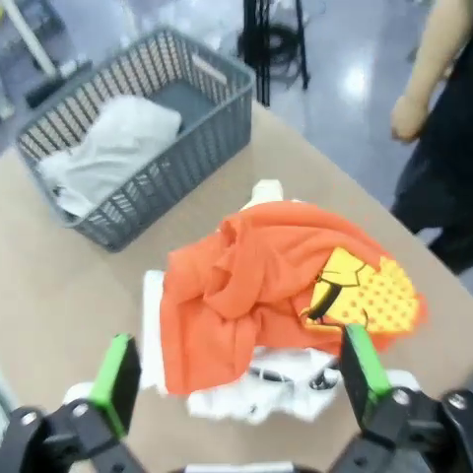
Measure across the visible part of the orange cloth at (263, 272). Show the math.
Physical size ≈ 14.3 cm
Edges: (247, 210), (283, 347)
Size in pixels = √((283 - 247)² + (347 - 210)²) = 142 px
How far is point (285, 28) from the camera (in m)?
1.834
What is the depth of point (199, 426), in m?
0.399
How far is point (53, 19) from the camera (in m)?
1.979
